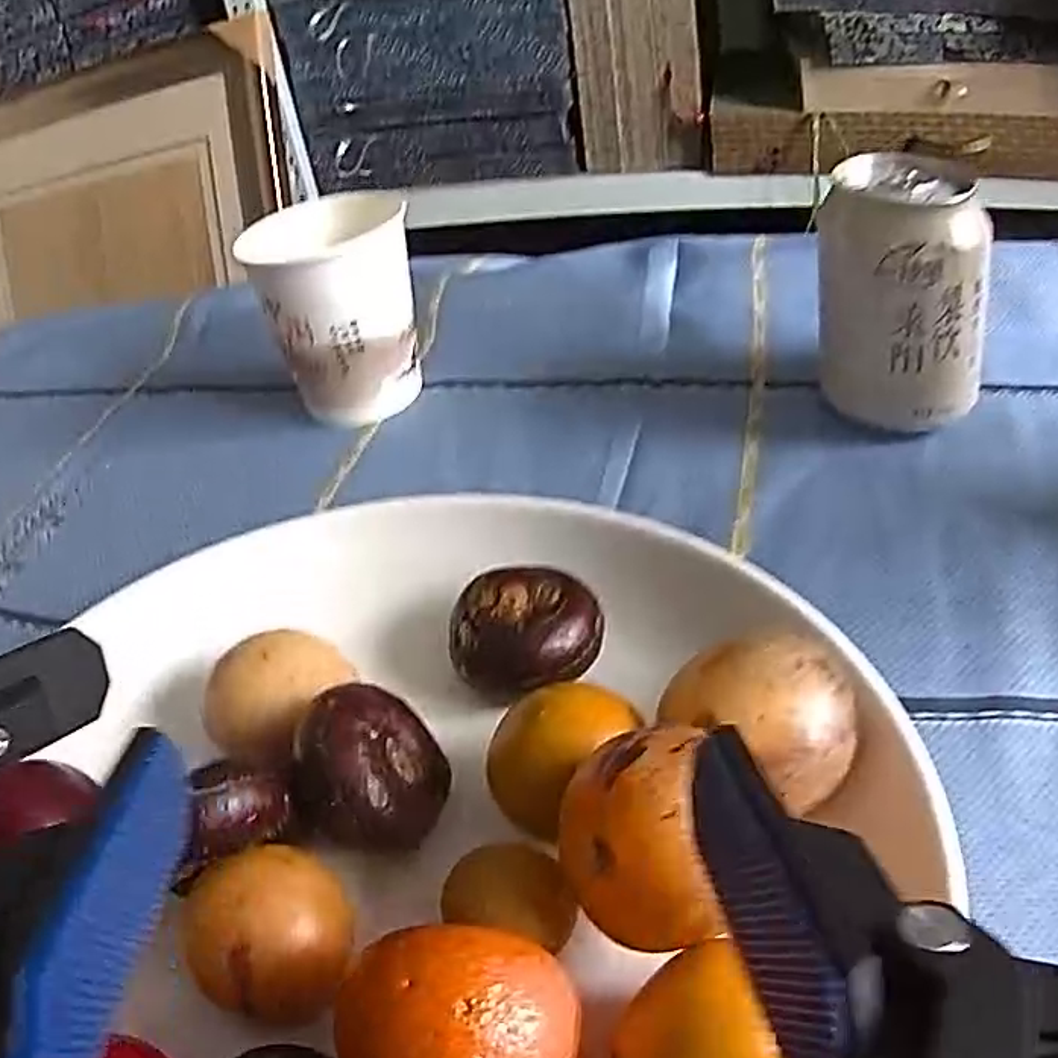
the paper cup real width (meters): 0.059
closest to lens, the can or the paper cup: can
lens-to-white plate distance (meters): 0.280
